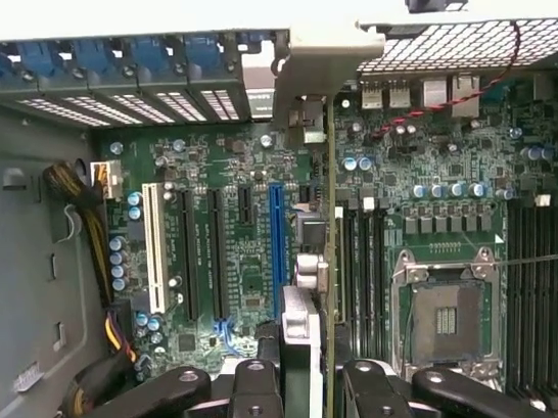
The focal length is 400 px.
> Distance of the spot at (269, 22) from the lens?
120 mm
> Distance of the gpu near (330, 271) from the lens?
129 mm
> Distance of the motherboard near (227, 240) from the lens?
274 mm
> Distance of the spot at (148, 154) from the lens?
270 mm
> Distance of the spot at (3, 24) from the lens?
119 mm
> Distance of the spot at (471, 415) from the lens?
88 mm
